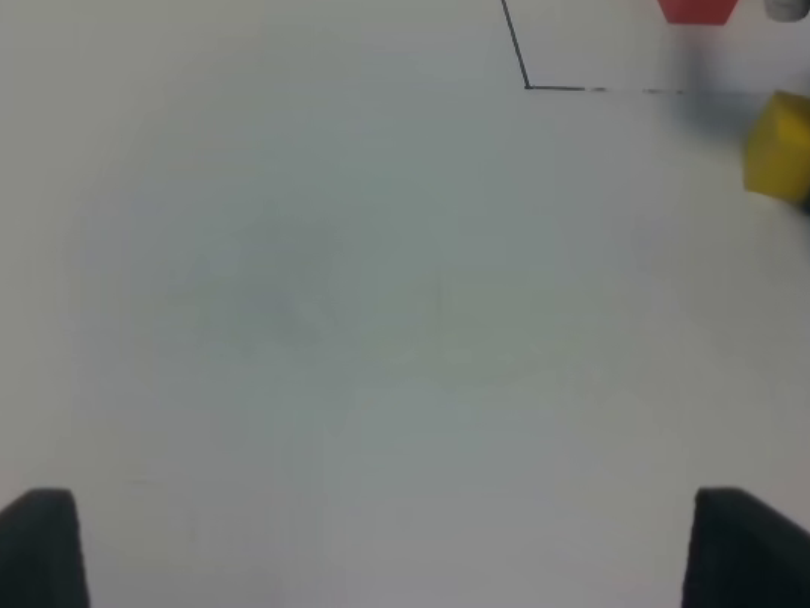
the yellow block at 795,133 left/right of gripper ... Right.
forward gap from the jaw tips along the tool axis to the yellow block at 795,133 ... 38 centimetres.
